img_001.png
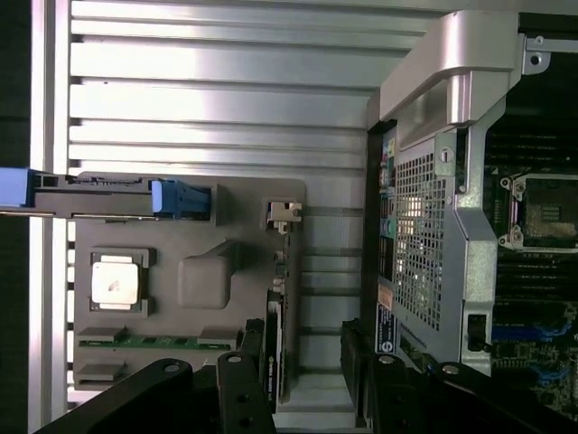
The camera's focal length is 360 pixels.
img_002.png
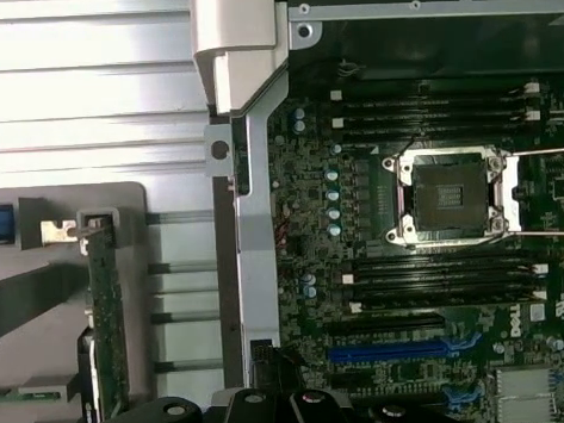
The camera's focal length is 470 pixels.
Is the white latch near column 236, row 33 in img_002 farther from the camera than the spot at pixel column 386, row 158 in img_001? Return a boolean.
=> false
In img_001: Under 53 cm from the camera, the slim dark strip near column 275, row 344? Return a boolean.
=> true
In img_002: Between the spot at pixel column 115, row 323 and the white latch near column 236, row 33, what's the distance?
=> 21.7 cm
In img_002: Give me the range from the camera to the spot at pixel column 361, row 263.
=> 36.1 cm
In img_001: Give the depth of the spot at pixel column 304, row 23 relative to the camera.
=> 34.6 cm
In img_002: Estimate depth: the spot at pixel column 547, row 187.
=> 37.6 cm
